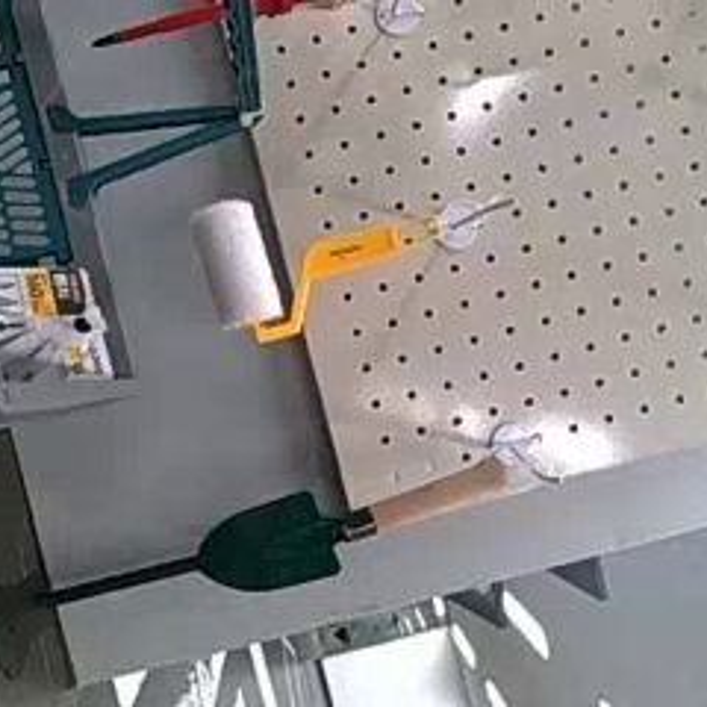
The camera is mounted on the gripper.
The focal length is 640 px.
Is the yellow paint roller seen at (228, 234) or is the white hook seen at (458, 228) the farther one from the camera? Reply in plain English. I think the white hook.
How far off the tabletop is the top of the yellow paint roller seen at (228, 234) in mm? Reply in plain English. Its top is 130 mm up.
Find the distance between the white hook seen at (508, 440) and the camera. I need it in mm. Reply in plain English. 499 mm or so.
